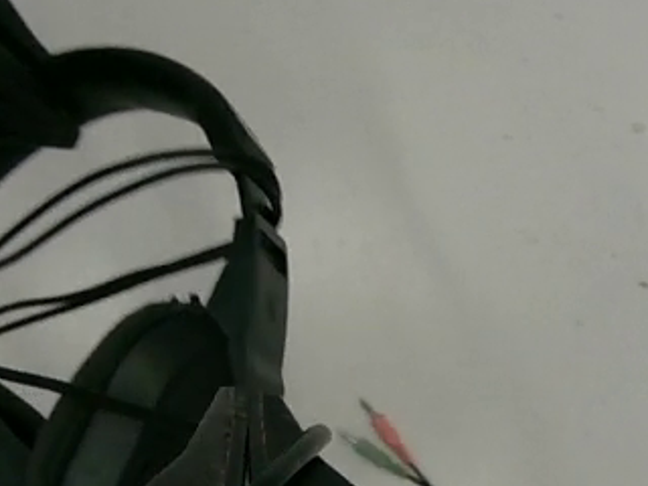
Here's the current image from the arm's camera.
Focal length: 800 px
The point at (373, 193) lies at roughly 536 mm from the camera.
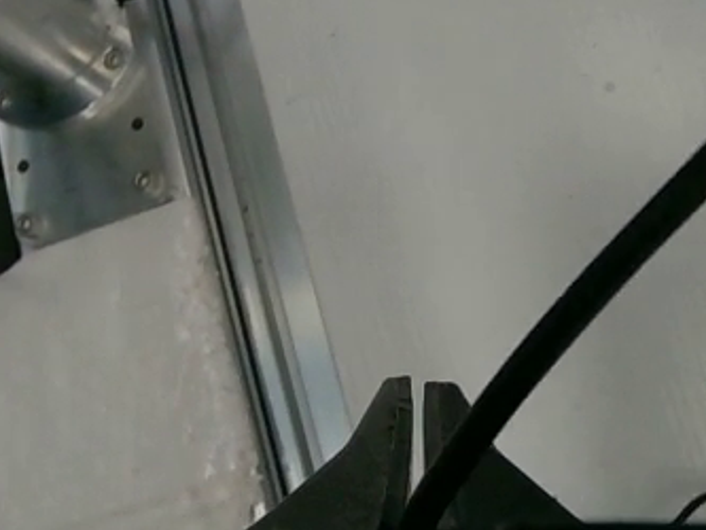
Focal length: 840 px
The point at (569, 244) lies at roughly 338 mm from the camera.
